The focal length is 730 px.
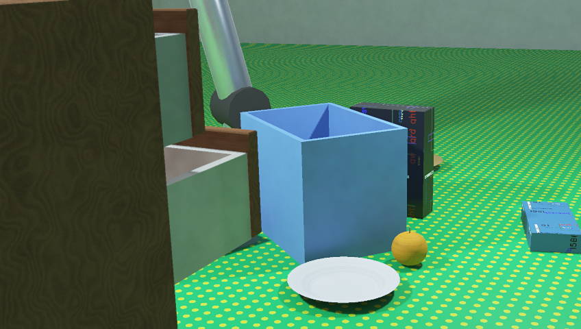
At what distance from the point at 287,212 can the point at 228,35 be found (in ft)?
1.656

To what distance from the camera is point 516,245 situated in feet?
4.296

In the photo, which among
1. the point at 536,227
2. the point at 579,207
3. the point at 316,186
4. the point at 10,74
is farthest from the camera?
the point at 579,207

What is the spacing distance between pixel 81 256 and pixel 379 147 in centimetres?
89.9

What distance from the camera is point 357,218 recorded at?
1260 mm

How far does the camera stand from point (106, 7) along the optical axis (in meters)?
0.386

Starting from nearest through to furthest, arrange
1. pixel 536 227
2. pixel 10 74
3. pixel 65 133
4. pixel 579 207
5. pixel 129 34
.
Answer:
pixel 10 74 → pixel 65 133 → pixel 129 34 → pixel 536 227 → pixel 579 207

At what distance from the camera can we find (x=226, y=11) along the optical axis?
1.597m

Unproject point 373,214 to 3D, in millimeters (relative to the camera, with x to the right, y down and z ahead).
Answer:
(145, 87, 1271)

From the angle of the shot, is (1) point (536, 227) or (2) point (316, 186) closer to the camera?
(2) point (316, 186)

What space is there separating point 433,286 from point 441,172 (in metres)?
0.677

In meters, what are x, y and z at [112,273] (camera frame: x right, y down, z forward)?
(-0.100, 0.061, 0.410)

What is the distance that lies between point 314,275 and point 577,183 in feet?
2.594

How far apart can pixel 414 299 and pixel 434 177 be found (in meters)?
0.684

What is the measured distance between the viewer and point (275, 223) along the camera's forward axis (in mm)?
1349

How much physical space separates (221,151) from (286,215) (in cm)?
74.4

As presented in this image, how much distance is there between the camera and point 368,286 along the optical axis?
1151 mm

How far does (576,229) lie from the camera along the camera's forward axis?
128.0 centimetres

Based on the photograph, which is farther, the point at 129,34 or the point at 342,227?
the point at 342,227

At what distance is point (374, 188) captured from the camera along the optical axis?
4.133 feet

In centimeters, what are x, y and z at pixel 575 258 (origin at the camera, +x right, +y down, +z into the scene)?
(48.5, 16.0, 124.3)

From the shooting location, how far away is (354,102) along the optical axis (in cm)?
276.8
